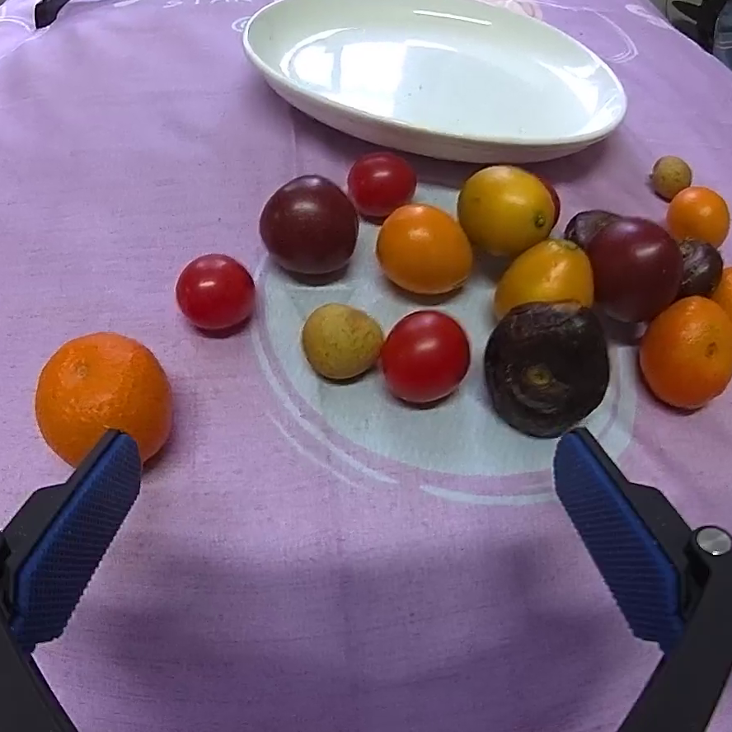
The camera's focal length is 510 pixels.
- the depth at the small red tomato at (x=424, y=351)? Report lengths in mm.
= 158
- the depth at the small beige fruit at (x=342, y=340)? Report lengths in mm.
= 163
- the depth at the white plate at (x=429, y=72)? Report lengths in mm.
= 323
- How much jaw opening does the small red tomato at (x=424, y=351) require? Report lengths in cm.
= 3.0
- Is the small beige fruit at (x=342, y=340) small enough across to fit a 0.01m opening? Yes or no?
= No
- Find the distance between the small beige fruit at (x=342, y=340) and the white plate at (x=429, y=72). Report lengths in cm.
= 23.8
